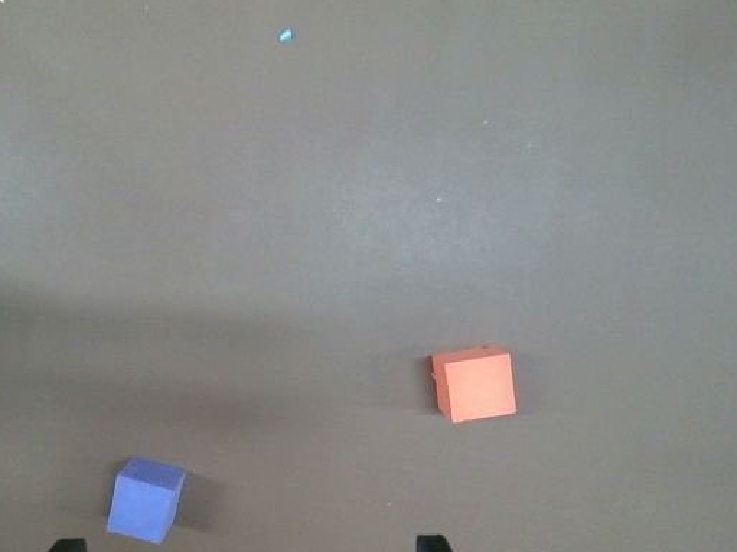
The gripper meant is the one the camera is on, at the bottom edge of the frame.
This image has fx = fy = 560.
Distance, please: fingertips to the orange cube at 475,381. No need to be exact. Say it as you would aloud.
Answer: Forty-one centimetres.
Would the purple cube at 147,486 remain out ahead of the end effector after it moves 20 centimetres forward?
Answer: Yes.
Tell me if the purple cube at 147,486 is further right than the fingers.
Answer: No.
